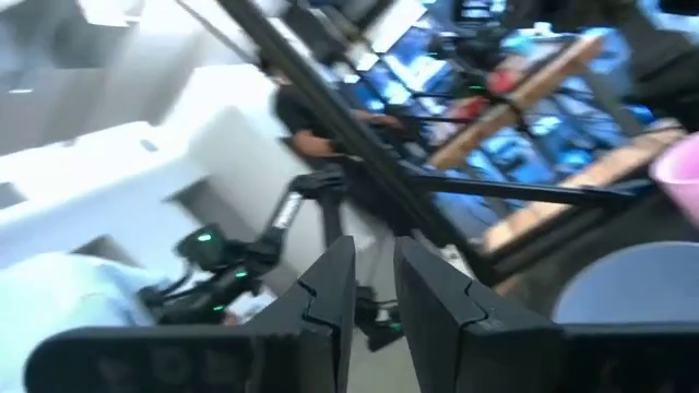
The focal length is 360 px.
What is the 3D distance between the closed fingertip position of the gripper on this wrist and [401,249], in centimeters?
1.1

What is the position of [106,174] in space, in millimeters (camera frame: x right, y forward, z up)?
(-1993, 2908, 176)

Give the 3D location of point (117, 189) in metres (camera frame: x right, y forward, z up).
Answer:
(-1.901, 2.906, 0.050)

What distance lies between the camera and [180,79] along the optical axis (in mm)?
3164

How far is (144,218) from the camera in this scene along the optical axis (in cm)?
292.3

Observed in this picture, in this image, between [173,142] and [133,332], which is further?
[173,142]

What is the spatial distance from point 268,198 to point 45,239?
1630 mm

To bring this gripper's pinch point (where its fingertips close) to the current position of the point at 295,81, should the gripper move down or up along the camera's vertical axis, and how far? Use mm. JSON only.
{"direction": "up", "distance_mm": 175}

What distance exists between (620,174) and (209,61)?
3.252 m

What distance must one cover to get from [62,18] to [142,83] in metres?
0.812

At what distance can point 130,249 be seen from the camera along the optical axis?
2.759 metres

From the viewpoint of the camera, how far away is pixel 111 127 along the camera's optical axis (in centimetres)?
310.6

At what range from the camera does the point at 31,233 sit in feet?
8.096

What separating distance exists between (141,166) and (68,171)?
0.514 meters

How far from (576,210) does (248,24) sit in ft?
1.817

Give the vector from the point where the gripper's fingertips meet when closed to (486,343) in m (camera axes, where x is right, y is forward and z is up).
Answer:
(0.011, -0.054, -0.005)

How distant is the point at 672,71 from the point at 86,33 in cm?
304.1

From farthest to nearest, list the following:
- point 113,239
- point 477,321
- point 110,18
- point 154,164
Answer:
point 154,164 → point 113,239 → point 110,18 → point 477,321

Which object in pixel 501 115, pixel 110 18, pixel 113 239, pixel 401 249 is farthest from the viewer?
pixel 113 239

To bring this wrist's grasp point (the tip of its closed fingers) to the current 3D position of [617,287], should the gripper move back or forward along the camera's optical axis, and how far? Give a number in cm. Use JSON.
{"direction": "forward", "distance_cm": 24.1}

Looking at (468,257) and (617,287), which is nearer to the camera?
(617,287)

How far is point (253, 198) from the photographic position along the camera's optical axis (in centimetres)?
325.9

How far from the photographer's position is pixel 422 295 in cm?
8.1

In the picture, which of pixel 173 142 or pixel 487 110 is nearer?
pixel 487 110

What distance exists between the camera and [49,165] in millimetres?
2719

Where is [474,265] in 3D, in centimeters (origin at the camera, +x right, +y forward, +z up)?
(20.3, 57.2, -11.3)

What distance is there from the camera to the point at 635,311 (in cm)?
34.1
